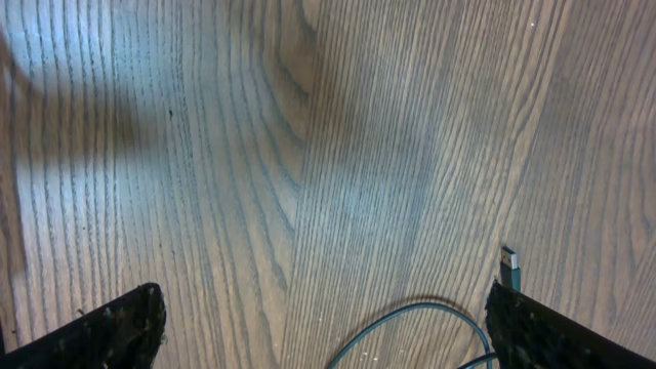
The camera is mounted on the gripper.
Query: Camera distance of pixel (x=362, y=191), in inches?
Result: 9.3 inches
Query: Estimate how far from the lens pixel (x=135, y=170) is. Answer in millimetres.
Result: 220 millimetres
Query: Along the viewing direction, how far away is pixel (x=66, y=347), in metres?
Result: 0.061 metres
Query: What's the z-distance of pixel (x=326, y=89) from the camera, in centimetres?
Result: 21.6 centimetres
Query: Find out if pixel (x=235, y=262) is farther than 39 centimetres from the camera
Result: nope
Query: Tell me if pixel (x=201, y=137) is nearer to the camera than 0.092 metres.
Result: nope
